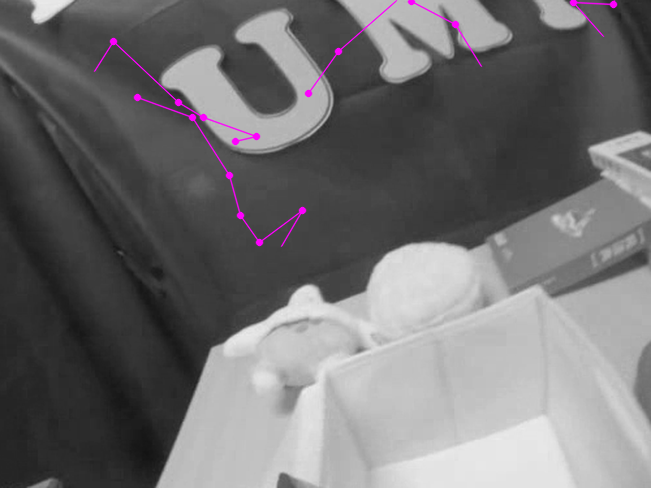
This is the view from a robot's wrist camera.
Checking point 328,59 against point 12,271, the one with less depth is point 12,271.
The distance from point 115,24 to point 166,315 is 85 centimetres.
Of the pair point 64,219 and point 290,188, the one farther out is point 290,188.
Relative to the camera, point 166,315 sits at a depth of 98 centimetres.
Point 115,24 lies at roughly 80 centimetres from the camera.
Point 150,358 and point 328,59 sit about 86 centimetres from each other.
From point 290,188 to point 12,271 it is 61 centimetres.
